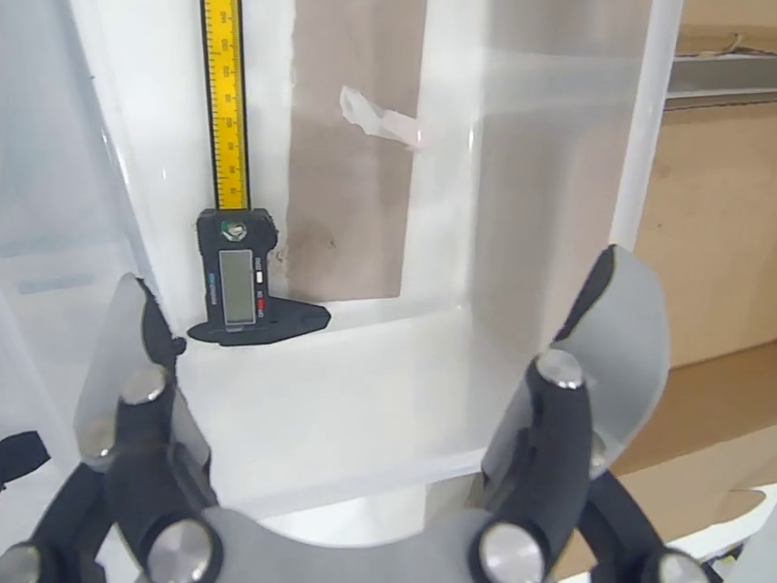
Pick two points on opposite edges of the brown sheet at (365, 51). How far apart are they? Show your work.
Physical size ≈ 5.8 cm
Endpoints: (293, 49), (422, 53)
Size in the image = √((422 − 293)² + (53 − 49)²) = 129 px
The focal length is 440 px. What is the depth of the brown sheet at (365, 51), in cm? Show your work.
Depth = focal length × physical size / size in the image = 440 × 5.8 / 129 = 19.8 cm
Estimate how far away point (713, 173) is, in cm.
25.9
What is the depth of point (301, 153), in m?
0.20
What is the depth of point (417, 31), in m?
0.19
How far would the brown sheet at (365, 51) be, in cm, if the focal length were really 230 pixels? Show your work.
Depth = focal length × physical size / size in the image = 230 × 5.8 / 129 = 10.3 cm
